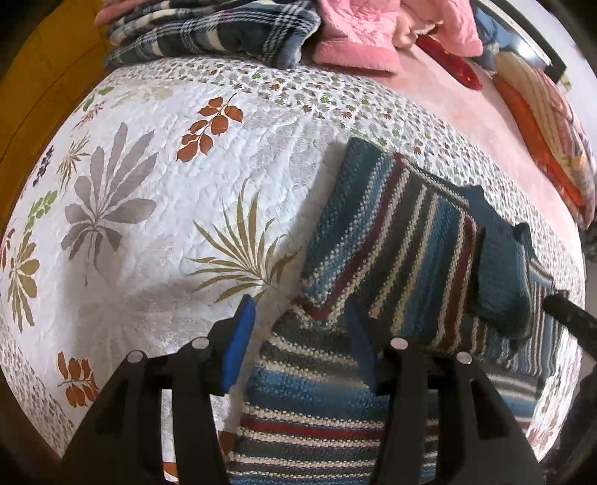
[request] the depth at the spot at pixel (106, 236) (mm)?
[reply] 168 mm
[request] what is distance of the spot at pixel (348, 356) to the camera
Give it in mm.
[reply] 162 mm
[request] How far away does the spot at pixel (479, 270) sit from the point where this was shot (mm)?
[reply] 192 mm
